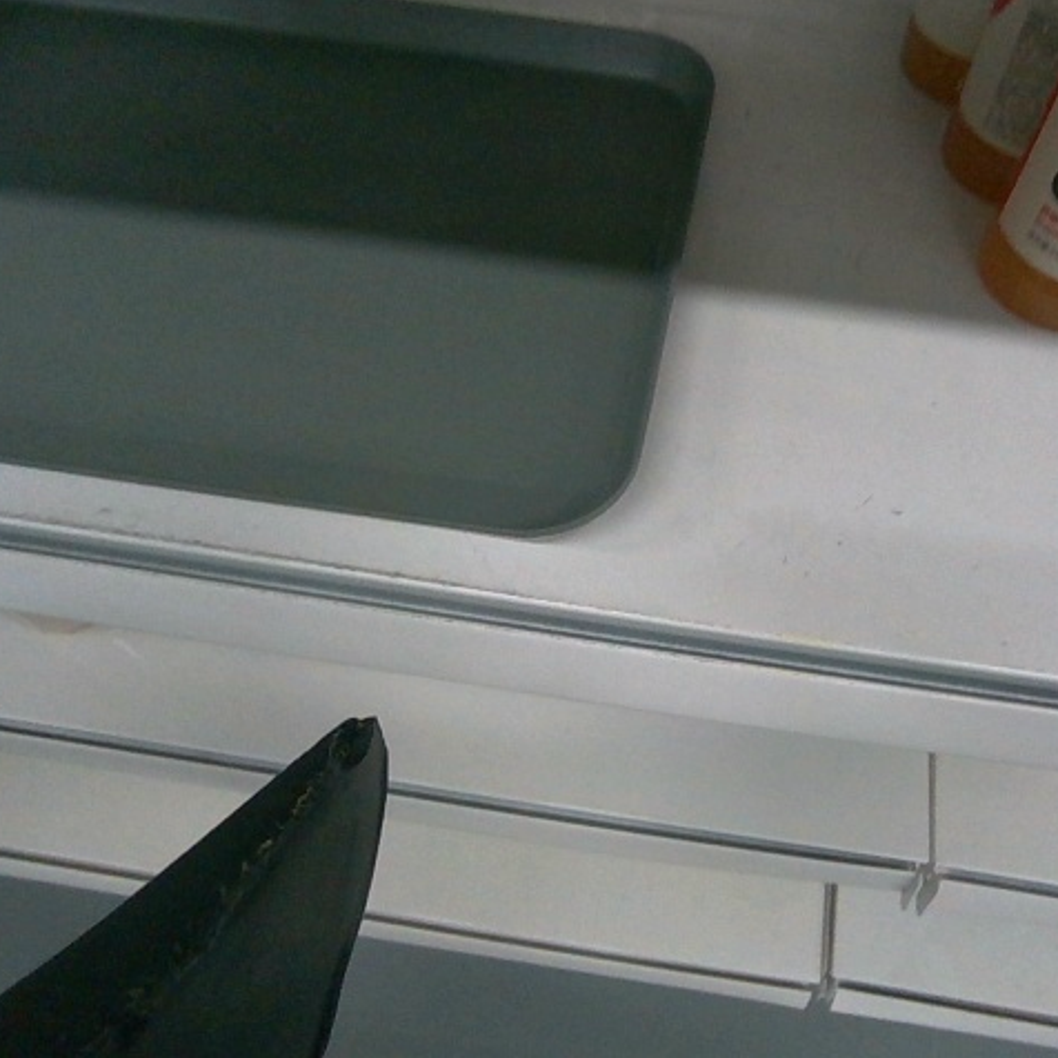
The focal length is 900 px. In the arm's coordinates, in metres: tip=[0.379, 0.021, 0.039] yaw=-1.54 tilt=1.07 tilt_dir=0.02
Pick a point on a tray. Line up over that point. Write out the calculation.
Tray: at (334, 252)
Going straight down, the gripper lands at: (681, 912)
Gap right in the image ≈ -0.124 m
Gap up in the image ≈ 0.215 m
Image right, in the arm's axes = (cos(yaw), sin(yaw)) = (cos(-1.54), sin(-1.54)) = (0.031, -1.000)
Image up, in the arm's axes = (-sin(yaw), cos(yaw)) = (1.000, 0.031)
Move = gap right × image right + gap up × image up = -0.124 × (0.031, -1.000) + 0.215 × (1.000, 0.031) = (0.211, 0.131) m
New position = tip + move = (0.379, 0.021) + (0.211, 0.131) = (0.590, 0.152) m
Length of the move = √(0.211² + 0.131²) = 0.248 m
Lined up to begin with (within 0.02 m)? 0.248 ≥ 0.02, so no
